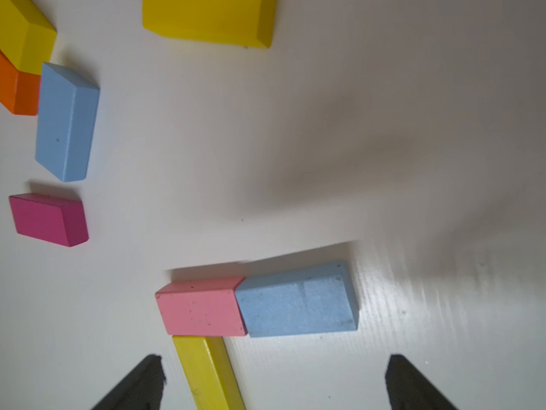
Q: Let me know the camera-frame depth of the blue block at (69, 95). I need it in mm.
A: Around 149 millimeters.
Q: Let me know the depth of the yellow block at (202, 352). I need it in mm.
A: Around 164 millimeters.
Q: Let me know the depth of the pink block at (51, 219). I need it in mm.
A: Around 181 millimeters.
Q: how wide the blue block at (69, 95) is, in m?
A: 0.04 meters wide.
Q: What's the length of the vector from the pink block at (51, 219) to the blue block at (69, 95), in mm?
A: About 82 millimeters, straight-line.
